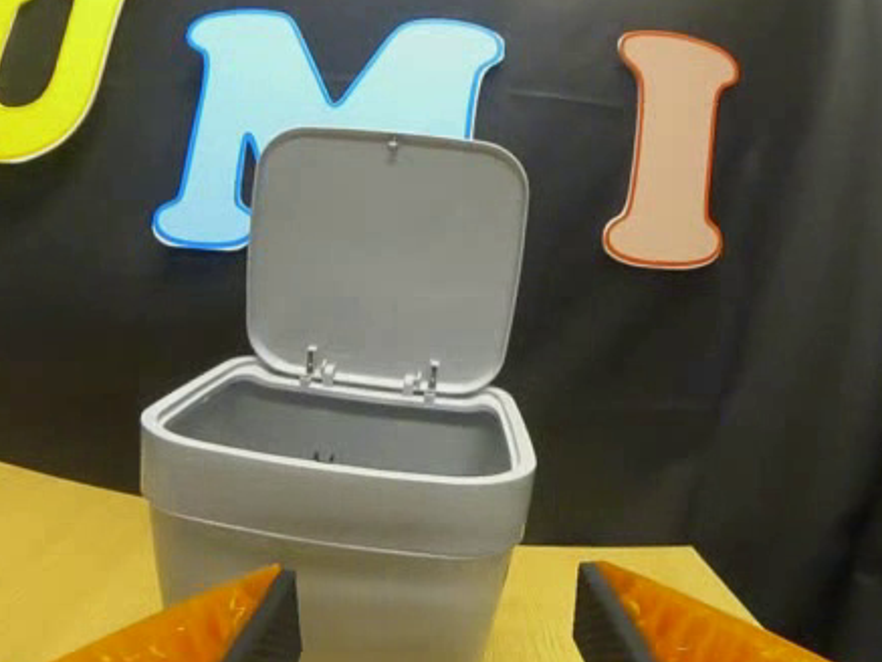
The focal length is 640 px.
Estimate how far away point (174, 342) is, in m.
0.663
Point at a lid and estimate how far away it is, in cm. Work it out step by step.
Position in the image: (390, 212)
Opposite edges: (249, 247), (516, 272)
Size in the image = sqrt((516 - 249)**2 + (272 - 247)**2) = 268 px
Actual size ~ 19.0 cm
Depth = focal length * actual size / size in the image = 640 * 19.0 / 268 = 45.4 cm
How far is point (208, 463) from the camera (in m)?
0.270
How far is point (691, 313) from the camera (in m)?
0.701
